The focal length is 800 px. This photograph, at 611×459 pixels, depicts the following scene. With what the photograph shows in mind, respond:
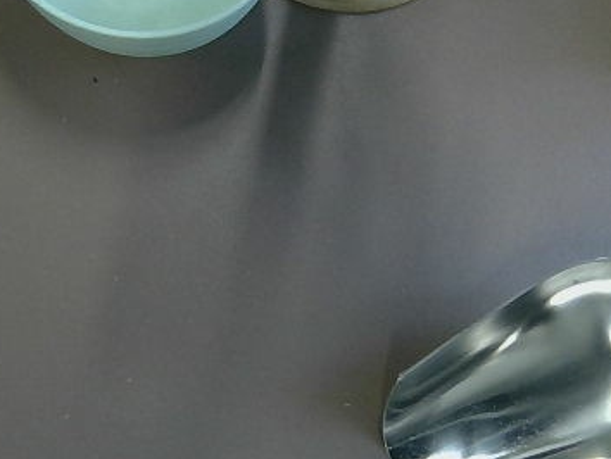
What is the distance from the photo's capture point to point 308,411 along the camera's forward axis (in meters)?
0.358

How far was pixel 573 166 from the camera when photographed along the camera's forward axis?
40.8 centimetres

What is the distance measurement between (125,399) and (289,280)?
9.2 centimetres

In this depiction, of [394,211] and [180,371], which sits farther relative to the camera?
[394,211]

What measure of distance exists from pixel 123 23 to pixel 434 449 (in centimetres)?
24.7

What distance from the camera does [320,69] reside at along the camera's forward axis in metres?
0.406

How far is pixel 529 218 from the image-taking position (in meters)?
0.397

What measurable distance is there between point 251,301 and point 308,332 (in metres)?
0.030

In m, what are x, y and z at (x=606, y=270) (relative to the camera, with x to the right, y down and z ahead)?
(0.131, 0.018, 0.353)

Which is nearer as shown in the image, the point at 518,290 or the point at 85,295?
the point at 85,295

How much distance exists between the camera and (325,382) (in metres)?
0.363

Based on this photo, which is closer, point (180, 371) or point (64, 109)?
point (180, 371)

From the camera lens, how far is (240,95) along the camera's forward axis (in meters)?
0.397

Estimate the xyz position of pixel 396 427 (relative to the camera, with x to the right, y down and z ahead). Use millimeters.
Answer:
(40, 88, 352)

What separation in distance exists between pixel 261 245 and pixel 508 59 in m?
0.164

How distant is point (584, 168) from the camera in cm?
40.8

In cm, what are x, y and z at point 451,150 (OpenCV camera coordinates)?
(7.3, -3.9, 40.2)

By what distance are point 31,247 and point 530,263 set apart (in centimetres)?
23.7

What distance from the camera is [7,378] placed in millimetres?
345

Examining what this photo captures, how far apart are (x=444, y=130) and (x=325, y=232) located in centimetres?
8.2

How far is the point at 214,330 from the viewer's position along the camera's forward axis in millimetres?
363
